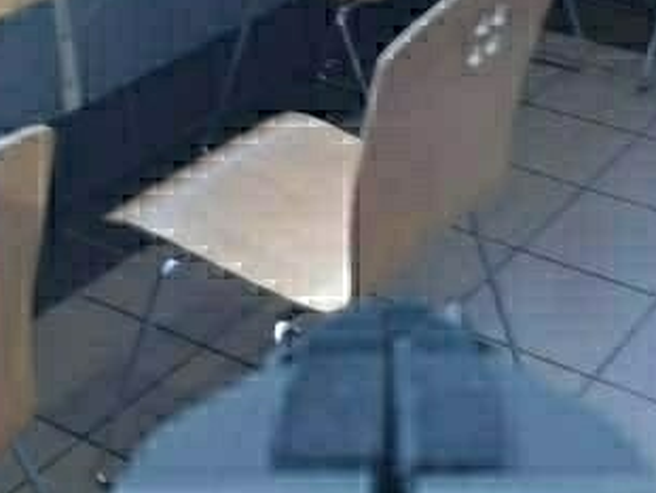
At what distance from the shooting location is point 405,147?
1438 mm

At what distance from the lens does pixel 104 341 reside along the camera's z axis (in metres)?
2.134

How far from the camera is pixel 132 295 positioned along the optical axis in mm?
2235

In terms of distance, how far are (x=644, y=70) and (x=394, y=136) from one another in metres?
1.545

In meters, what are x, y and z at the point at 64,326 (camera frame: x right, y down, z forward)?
(-0.399, 0.122, 2.166)

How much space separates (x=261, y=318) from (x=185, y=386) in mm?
194

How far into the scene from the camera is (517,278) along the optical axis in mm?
2253

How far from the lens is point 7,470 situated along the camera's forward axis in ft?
6.217

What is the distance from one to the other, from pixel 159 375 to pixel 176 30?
0.719 meters

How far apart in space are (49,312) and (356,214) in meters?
0.903

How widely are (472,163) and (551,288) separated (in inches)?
25.96

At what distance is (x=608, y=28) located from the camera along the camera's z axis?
9.996ft

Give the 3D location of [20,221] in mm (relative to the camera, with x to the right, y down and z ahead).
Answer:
(-252, -21, 1175)

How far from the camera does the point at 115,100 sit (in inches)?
95.44

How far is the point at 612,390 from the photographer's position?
6.580 ft

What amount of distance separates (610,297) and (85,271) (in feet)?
2.749

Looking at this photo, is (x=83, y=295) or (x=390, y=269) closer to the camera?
(x=390, y=269)

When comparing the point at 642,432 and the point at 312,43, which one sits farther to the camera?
the point at 312,43

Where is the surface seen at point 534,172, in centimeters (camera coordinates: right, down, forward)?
(37.2, -13.5, 253.6)

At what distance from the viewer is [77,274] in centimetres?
228.3
